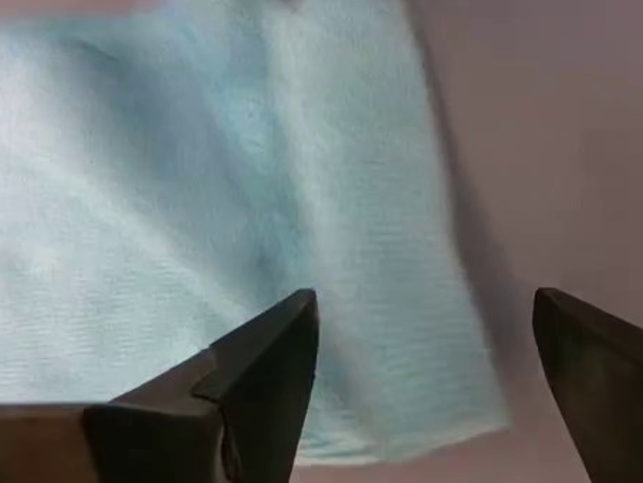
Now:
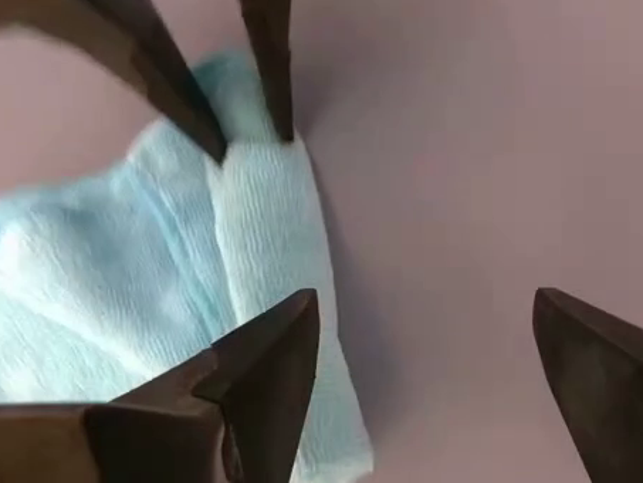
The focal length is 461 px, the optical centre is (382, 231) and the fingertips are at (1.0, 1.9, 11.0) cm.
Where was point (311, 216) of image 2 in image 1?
[409, 84]
